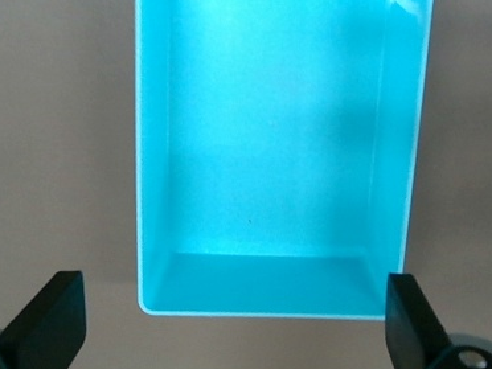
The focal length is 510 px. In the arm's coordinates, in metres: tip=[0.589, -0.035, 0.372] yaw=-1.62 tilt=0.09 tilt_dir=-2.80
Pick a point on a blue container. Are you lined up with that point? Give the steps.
Blue container: at (282, 69)
Going straight down, the gripper lands at: (244, 105)
Offset right in the image ≈ 0.039 m
Offset up in the image ≈ 0.038 m
Image right, in the arm's axes = (cos(yaw), sin(yaw)) = (cos(-1.62), sin(-1.62)) = (-0.049, -0.999)
Image up, in the arm's axes = (-sin(yaw), cos(yaw)) = (0.999, -0.049)
Move = offset right · image right + offset up · image up = 0.039 · (-0.049, -0.999) + 0.038 · (0.999, -0.049) = (0.036, -0.041) m
Target = tip + move = (0.589, -0.035) + (0.036, -0.041) = (0.625, -0.076) m
Length of the move = √(0.036² + (-0.041)²) = 0.055 m
Lined up (within 0.02 m)? 0.055 ≥ 0.02, so no
